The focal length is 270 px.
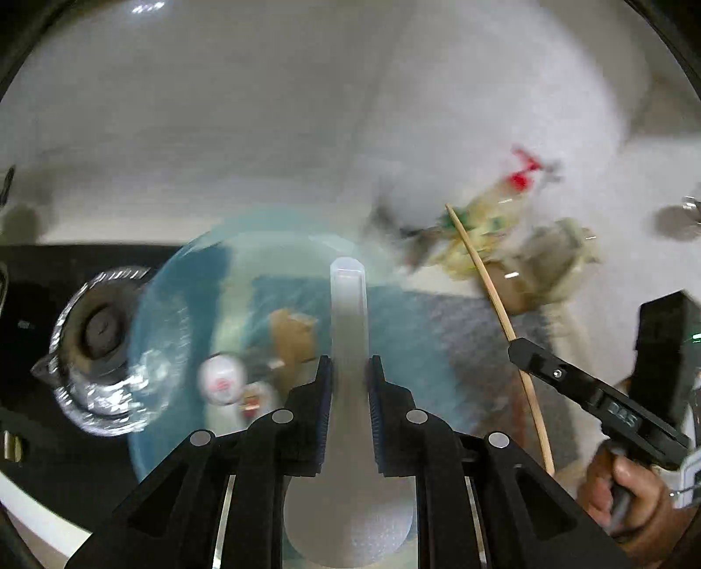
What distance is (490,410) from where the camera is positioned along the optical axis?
0.340 m

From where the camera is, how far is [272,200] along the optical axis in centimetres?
40.6

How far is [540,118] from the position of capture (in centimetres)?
30.3

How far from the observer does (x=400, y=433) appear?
7.4 cm

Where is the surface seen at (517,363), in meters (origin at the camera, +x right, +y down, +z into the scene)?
(0.114, 0.045, 0.156)

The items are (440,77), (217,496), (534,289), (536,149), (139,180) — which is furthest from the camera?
(534,289)

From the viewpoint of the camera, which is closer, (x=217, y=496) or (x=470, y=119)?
(x=217, y=496)

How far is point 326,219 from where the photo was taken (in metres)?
0.450

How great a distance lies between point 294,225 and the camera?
42.7 cm

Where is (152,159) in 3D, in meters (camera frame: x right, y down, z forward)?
(-0.302, -0.210, 0.289)

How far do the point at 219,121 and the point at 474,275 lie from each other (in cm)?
51.9

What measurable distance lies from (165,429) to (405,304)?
360 millimetres

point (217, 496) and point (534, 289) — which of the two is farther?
point (534, 289)

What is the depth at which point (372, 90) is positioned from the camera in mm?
282

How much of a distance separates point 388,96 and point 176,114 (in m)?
0.295

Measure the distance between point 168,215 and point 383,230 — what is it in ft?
1.172

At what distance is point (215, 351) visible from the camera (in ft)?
0.889
